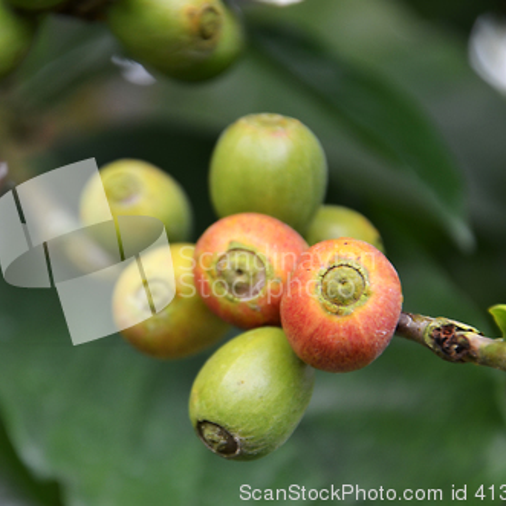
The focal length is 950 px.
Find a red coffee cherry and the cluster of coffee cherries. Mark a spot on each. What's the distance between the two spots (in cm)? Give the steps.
Red coffee cherry: at (341, 304), depth ≈ 9.9 cm
Cluster of coffee cherries: at (259, 282), depth ≈ 10.8 cm
Difference across the image ≈ 0.8 cm
Depth difference = 10.8 - 9.9 = 0.9 cm
Distance = √(difference across the image² + depth difference²) = √(0.8² + 0.9²) = 1.2 cm
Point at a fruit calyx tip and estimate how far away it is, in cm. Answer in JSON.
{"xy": [242, 272], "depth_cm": 10.7}
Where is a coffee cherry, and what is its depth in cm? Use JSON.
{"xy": [249, 395], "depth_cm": 10.4}
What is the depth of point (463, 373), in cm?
15.2
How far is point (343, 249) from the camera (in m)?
0.101
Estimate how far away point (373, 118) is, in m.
0.161
